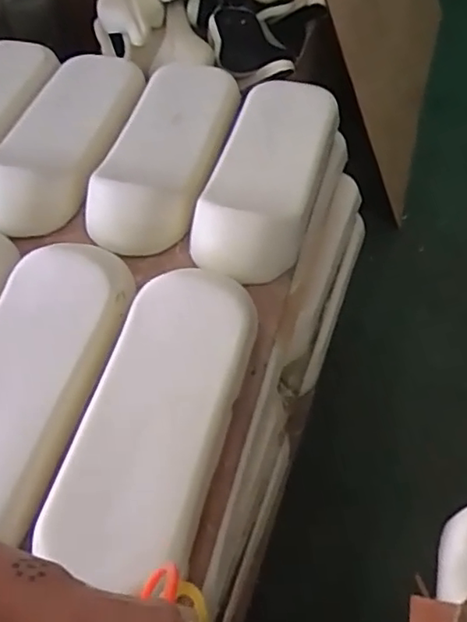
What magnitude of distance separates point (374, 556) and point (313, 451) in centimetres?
23.3

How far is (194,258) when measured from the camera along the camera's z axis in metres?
0.90

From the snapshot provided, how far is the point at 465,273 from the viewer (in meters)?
1.64

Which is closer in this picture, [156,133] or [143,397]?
[143,397]

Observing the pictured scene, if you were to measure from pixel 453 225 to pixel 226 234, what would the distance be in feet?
3.35

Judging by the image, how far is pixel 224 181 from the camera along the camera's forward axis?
905 millimetres

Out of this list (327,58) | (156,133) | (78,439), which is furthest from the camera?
(327,58)

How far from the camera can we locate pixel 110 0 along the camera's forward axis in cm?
123.6

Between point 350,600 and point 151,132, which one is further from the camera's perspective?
point 350,600

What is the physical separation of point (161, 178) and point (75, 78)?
13.00 inches

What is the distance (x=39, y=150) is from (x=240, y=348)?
472mm

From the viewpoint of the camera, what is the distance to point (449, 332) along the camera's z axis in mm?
1570

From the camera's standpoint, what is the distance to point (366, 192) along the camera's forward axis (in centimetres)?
176.9

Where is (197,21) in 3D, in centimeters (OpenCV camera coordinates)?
(-7.4, -60.1, 123.2)

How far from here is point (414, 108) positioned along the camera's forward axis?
159.1 cm

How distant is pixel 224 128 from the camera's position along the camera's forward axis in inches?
40.16

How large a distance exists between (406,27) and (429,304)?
682 millimetres

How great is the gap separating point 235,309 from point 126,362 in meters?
0.16

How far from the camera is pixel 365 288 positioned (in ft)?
5.30

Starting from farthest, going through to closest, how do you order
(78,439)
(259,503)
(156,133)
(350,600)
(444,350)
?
1. (444,350)
2. (350,600)
3. (156,133)
4. (259,503)
5. (78,439)

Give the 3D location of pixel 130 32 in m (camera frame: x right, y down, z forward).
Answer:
(-0.200, -0.543, 1.154)

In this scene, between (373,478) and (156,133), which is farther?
(373,478)

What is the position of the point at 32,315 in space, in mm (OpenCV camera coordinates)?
(-259, 6, 776)
